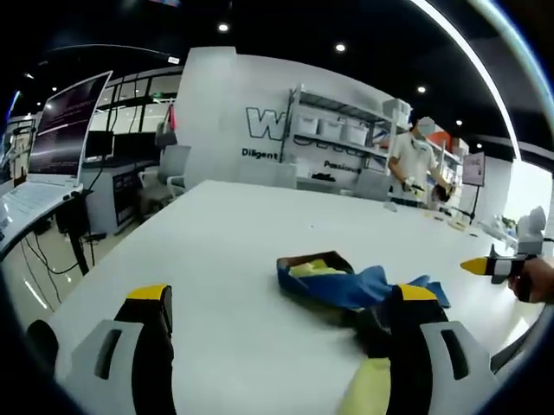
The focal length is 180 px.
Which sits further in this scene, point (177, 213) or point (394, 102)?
point (394, 102)

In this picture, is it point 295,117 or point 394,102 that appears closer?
point 295,117

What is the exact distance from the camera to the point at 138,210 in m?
1.717

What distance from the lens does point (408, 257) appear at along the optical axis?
41.5 cm

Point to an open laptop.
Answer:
(60, 137)

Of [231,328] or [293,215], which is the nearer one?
[231,328]

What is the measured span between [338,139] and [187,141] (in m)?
2.063

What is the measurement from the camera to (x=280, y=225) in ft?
1.748

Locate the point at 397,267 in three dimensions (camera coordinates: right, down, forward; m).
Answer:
(0.282, 0.147, 0.363)

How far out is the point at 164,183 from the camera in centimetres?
182.5

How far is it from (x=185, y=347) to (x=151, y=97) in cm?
389.3

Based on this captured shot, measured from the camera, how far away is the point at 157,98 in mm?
2364

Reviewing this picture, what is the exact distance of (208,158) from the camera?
94.95 inches

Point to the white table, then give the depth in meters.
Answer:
(226,250), 0.356 meters

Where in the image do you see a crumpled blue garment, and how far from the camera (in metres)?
[351,285], 0.227 metres

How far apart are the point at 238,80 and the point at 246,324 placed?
291.8 centimetres

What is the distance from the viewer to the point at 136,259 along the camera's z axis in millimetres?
250

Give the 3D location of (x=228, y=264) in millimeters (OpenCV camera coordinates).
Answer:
(-97, 104, 314)

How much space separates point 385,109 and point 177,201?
334.0cm

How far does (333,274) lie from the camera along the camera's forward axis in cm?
25.1
